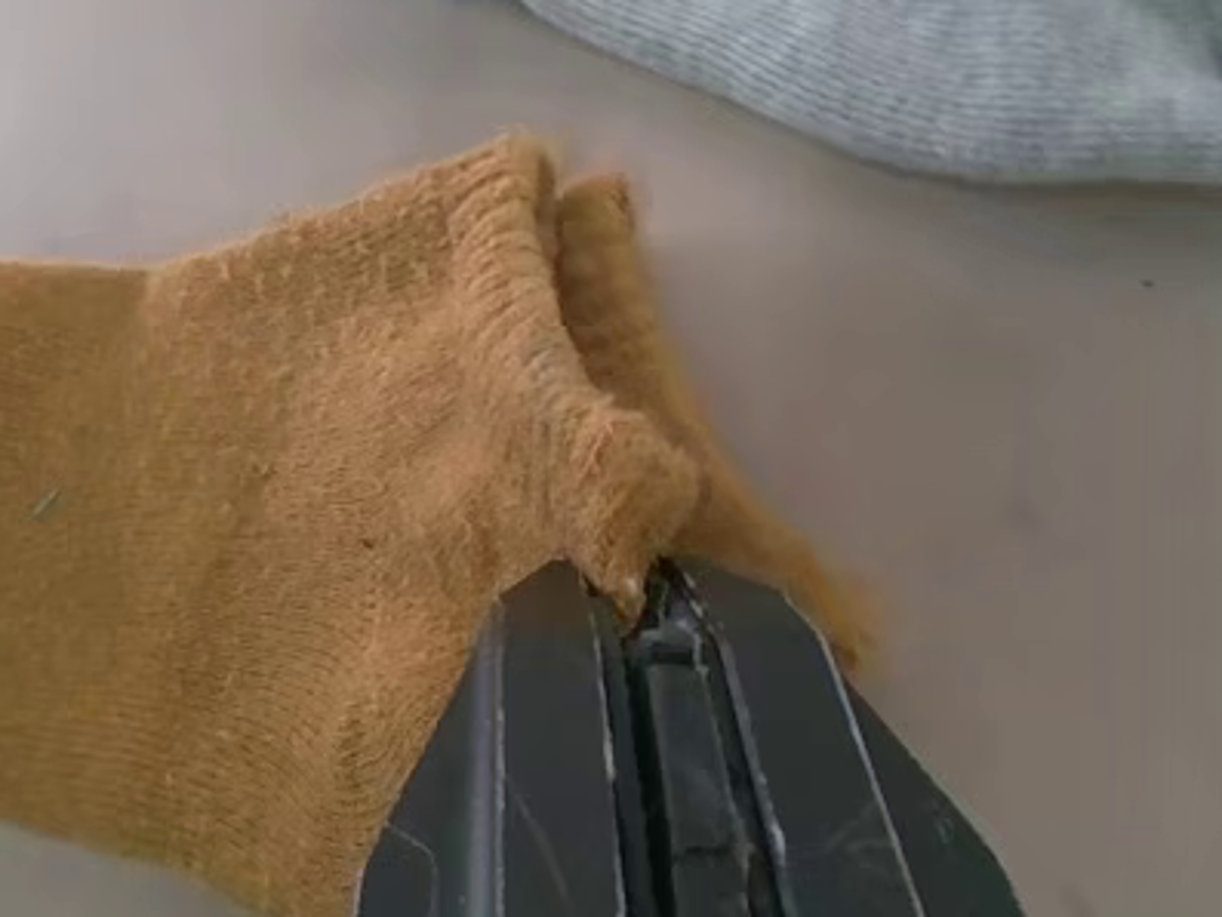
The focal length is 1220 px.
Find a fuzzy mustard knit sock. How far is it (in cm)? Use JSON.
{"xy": [106, 558], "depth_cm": 14.0}
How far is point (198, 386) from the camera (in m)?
0.14
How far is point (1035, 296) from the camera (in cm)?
13.6
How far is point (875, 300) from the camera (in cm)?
14.3
